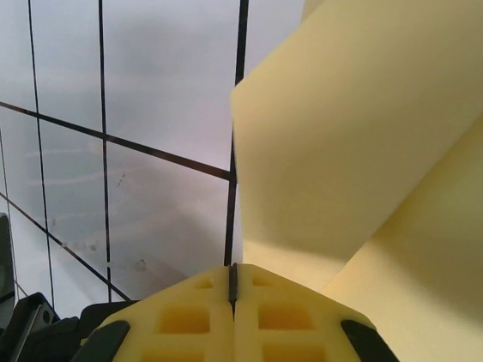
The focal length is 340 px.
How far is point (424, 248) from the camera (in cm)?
9.3
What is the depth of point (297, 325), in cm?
7.1
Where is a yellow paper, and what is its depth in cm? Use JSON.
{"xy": [345, 117], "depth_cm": 10.1}
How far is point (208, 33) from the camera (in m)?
0.135
